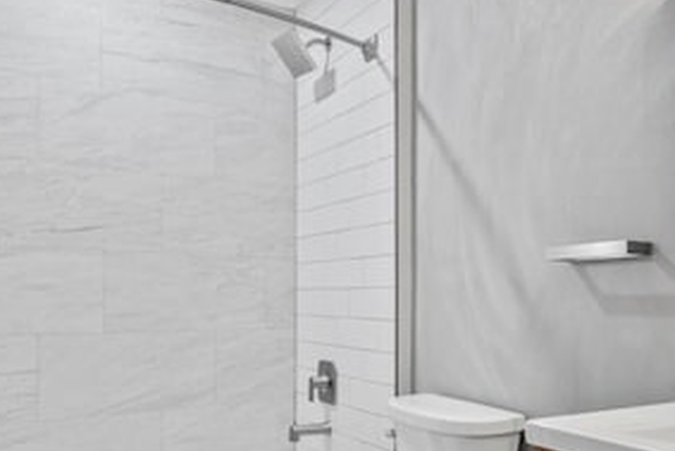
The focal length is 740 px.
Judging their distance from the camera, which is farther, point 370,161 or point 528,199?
point 370,161

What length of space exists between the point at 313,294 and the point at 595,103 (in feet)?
5.50

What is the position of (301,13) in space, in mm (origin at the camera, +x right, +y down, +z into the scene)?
(-132, -924, 3401)

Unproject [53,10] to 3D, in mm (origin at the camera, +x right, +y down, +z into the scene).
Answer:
(-1019, -782, 3032)

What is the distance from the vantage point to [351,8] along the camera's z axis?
297cm

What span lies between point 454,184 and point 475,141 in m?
0.16

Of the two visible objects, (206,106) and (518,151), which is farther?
(206,106)

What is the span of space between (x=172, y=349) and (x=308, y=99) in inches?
47.1

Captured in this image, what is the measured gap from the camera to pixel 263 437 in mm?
3223

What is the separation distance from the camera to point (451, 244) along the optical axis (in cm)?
234

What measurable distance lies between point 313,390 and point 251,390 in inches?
12.4

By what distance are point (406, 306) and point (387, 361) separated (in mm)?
214

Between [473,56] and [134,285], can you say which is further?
[134,285]

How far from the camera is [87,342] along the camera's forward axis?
2972 millimetres

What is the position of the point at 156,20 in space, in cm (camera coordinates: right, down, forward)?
(-69, -81, 320)

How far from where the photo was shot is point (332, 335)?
9.87ft

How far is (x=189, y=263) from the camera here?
3.16 meters

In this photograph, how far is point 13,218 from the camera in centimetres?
291

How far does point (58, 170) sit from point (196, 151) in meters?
0.52

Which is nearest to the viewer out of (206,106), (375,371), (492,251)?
(492,251)

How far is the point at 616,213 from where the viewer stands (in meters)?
1.72

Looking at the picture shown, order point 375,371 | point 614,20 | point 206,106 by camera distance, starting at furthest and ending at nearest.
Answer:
point 206,106, point 375,371, point 614,20

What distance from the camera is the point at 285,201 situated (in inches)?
132
